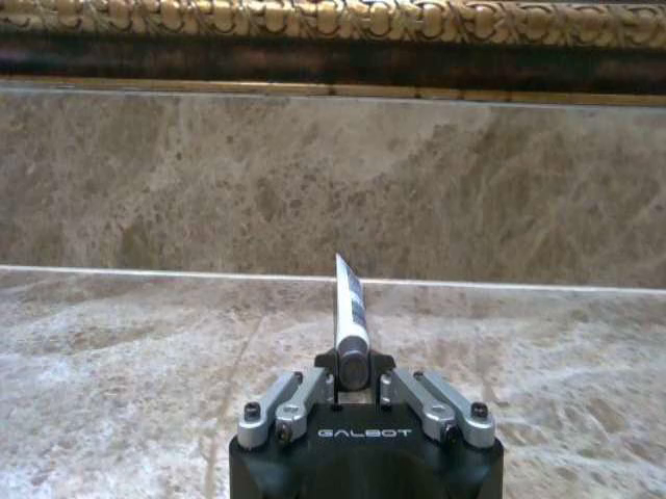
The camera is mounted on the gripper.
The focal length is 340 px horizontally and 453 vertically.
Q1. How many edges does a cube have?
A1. 12 edges

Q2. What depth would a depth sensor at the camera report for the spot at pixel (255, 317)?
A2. 0.264 meters.

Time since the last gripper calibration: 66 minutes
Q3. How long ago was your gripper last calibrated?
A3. 66 minutes

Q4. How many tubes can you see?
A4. One

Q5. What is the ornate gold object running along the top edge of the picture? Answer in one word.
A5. Frame

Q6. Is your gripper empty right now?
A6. No

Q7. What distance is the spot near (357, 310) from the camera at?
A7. 0.238 meters.

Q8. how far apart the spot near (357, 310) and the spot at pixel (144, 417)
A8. 0.137 meters.

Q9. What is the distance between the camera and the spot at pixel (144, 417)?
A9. 0.184 meters.

